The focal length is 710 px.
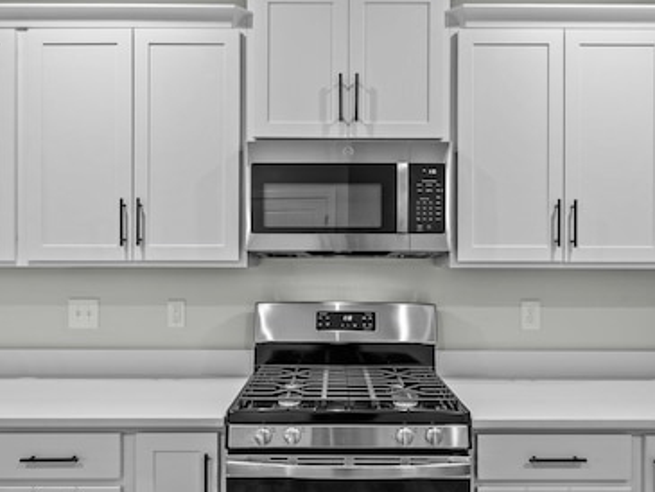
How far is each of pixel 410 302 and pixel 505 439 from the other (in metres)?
0.86

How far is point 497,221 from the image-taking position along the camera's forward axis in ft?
8.49

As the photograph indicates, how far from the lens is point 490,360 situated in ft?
9.49

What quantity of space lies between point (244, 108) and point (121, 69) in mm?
461

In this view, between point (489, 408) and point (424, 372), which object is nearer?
point (489, 408)

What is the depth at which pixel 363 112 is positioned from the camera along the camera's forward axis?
2570 millimetres

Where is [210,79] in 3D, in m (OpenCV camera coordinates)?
(-0.42, -0.59, 2.60)

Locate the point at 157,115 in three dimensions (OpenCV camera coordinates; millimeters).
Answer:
(-612, -466, 2607)

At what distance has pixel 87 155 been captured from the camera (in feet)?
8.58

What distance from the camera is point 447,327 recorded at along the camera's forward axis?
2921 mm

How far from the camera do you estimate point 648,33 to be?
2.59 meters

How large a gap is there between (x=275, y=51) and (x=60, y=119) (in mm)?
816

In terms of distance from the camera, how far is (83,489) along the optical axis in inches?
85.7

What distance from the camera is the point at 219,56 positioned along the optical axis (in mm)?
2604

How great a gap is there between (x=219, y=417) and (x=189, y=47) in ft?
4.32

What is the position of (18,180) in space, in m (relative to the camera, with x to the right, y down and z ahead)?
(-1.11, -0.23, 2.61)

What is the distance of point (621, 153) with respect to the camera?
2579 millimetres

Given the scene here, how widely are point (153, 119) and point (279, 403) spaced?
1.14 m

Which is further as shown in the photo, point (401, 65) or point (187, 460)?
point (401, 65)

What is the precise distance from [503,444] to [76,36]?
80.1 inches

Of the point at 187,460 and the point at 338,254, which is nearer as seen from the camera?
the point at 187,460
